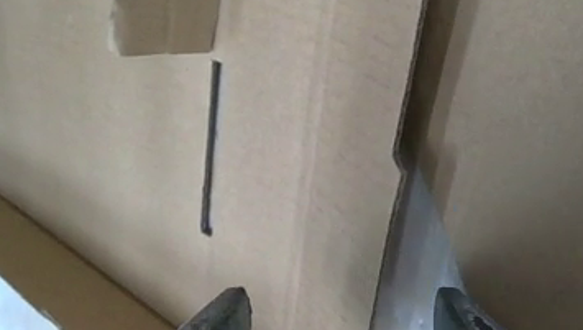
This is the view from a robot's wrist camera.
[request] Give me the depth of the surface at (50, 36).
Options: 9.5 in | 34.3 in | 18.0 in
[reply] 9.5 in
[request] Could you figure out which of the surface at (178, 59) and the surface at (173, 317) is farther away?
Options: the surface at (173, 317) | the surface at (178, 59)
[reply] the surface at (173, 317)
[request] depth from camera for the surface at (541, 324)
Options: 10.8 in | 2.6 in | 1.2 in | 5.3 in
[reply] 5.3 in
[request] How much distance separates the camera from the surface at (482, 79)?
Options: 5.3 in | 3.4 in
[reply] 5.3 in
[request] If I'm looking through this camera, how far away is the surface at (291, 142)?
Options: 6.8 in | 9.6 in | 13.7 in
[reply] 6.8 in
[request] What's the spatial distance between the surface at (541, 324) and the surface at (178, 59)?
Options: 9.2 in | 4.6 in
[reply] 4.6 in
